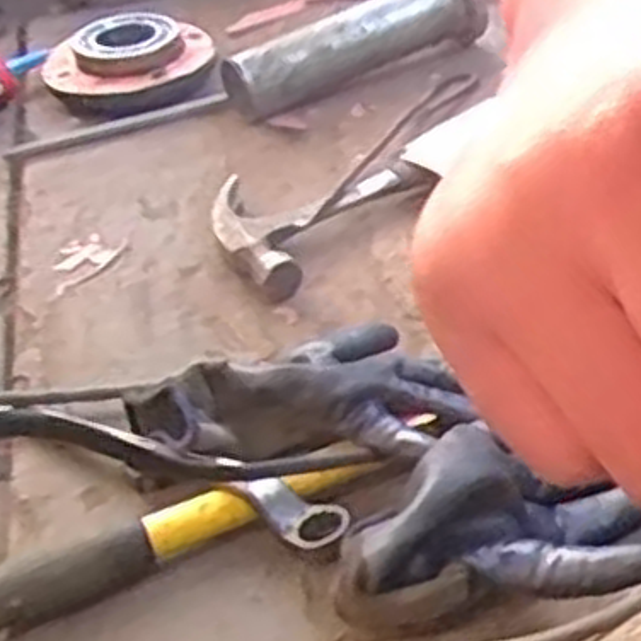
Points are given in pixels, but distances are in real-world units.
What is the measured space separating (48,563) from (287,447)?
0.152 metres

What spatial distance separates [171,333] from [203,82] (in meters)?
0.342

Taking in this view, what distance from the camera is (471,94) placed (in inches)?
39.36

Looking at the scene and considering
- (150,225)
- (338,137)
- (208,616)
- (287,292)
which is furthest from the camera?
(338,137)

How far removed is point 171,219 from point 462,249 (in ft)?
2.370

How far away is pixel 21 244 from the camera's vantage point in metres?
0.912

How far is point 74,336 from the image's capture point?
31.57 inches

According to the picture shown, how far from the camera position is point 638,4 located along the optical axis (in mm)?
227

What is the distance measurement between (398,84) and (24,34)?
1.480 ft

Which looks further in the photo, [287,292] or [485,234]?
[287,292]

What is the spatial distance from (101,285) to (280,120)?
0.802ft

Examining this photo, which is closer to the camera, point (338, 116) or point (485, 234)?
point (485, 234)

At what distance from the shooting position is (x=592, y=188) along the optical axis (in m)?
0.178

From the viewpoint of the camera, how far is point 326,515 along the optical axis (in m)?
0.625

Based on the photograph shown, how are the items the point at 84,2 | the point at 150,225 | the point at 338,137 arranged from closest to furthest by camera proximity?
the point at 150,225 < the point at 338,137 < the point at 84,2

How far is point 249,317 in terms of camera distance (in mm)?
799

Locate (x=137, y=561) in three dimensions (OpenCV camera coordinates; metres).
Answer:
(-0.094, 0.125, 0.627)

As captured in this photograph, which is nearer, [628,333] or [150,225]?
[628,333]

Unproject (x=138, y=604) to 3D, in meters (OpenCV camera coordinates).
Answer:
(-0.092, 0.145, 0.621)

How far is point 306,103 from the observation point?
1008mm

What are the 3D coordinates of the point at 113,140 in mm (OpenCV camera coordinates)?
(-178, -156, 1021)

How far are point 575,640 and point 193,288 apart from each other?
0.412 meters

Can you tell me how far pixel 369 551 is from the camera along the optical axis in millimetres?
554
